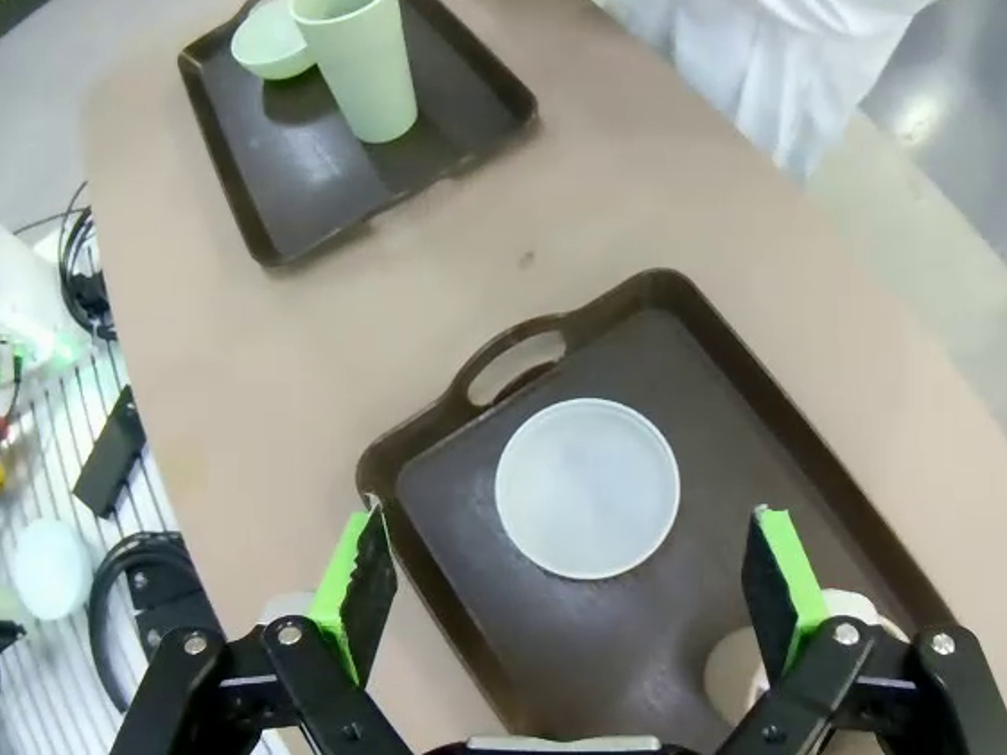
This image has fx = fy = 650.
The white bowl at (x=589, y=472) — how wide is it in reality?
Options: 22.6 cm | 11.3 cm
11.3 cm

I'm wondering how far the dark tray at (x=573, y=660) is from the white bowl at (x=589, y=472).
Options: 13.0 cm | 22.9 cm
13.0 cm

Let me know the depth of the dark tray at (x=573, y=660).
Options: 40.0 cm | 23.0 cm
40.0 cm

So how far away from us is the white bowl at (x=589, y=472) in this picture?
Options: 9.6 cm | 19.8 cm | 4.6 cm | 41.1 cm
41.1 cm

